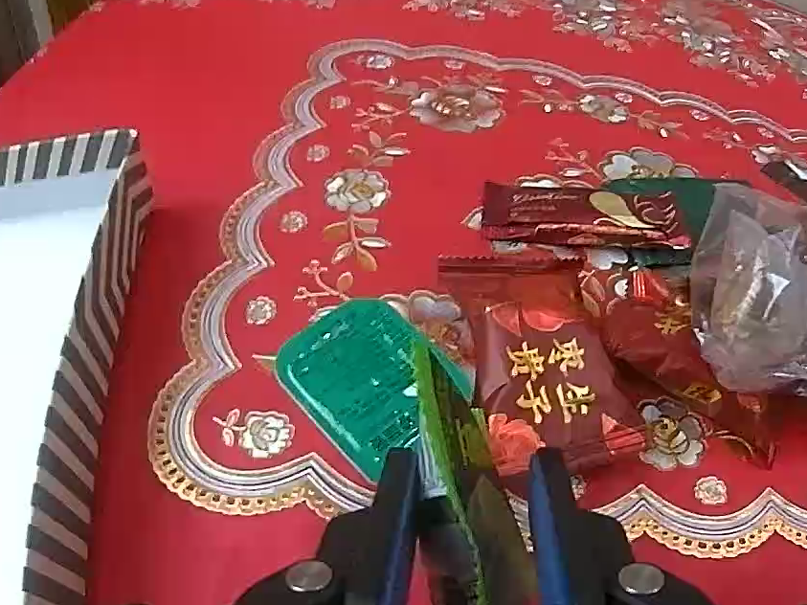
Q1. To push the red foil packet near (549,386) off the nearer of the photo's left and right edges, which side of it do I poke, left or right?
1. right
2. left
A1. 2

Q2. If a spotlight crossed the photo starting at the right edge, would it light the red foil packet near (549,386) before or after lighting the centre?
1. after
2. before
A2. 2

